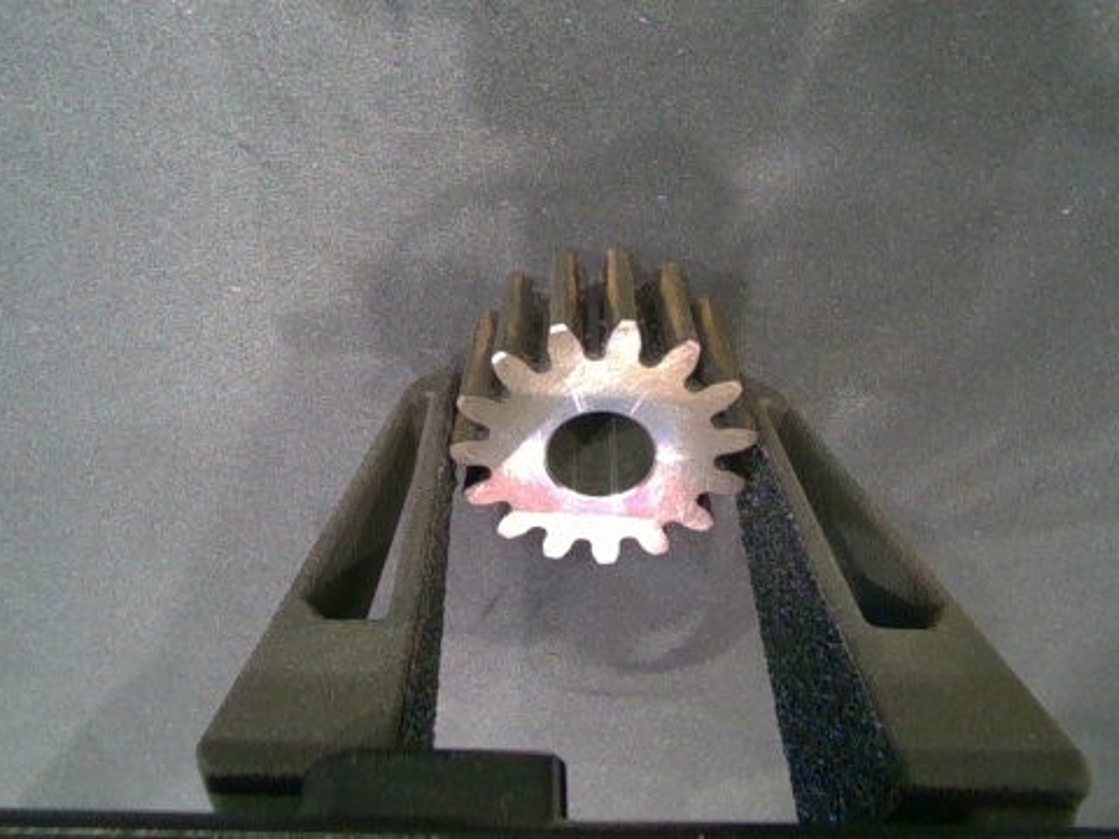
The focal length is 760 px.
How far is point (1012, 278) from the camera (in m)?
0.114
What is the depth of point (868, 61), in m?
0.098
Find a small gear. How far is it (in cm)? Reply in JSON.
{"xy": [597, 439], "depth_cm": 11.4}
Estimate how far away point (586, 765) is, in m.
0.193
